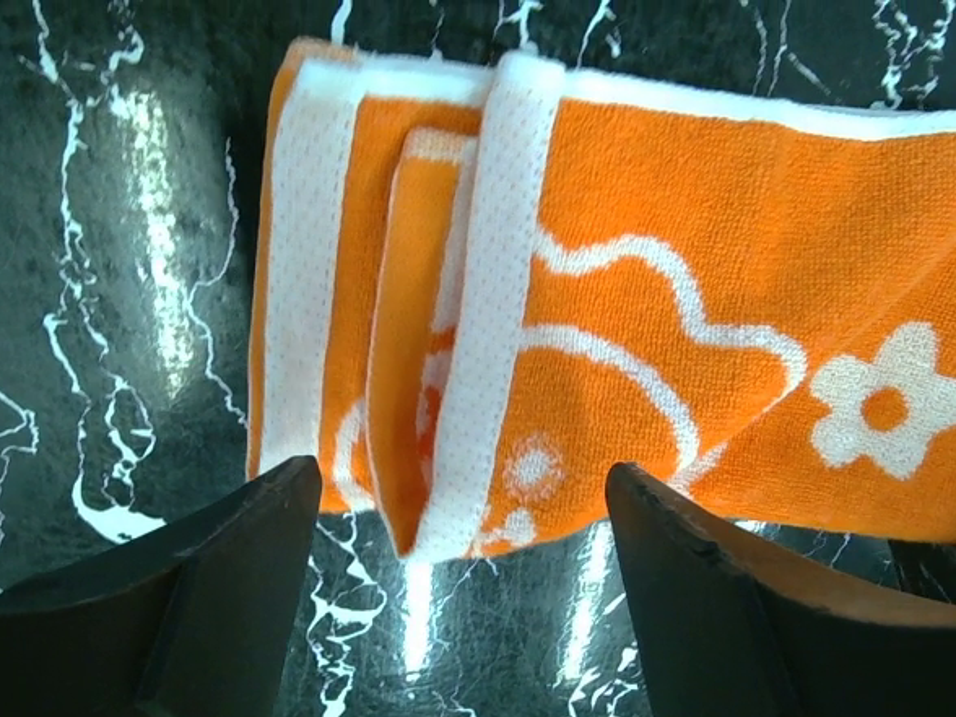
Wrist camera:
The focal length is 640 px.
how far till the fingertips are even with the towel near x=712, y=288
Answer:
about 4.8 cm
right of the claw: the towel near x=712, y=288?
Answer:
yes
